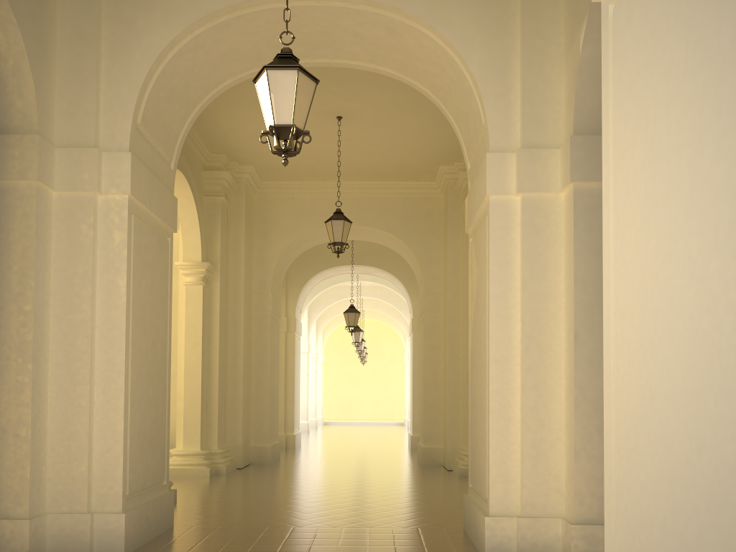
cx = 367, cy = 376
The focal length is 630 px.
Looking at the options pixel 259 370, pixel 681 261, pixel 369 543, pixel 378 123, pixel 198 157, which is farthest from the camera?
pixel 259 370

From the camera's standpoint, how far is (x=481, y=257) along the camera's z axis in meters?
6.67

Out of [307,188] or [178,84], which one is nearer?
[178,84]

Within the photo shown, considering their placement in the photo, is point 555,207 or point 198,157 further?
point 198,157

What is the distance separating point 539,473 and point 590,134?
3214mm

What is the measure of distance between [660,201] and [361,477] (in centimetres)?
1029

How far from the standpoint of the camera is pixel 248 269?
14.3 meters

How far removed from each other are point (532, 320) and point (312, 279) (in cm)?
1414

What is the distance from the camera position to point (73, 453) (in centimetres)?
611

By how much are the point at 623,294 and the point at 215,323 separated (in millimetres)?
11069

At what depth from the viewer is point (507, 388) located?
6.18 metres

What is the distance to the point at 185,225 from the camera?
490 inches

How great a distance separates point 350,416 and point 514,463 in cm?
3530

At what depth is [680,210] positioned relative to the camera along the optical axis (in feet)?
7.58

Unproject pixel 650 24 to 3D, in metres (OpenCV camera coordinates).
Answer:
(1.15, -1.44, 2.58)

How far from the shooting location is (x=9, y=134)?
591cm

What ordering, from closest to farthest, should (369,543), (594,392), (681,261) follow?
1. (681,261)
2. (594,392)
3. (369,543)

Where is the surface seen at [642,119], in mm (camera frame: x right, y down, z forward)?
(1154, -1080, 2648)

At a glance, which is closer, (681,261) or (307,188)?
(681,261)

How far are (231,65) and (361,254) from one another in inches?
476

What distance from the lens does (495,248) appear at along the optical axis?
6225 mm

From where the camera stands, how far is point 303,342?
28.3m

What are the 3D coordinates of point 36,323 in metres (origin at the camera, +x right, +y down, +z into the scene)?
(-3.11, -0.49, 5.90)
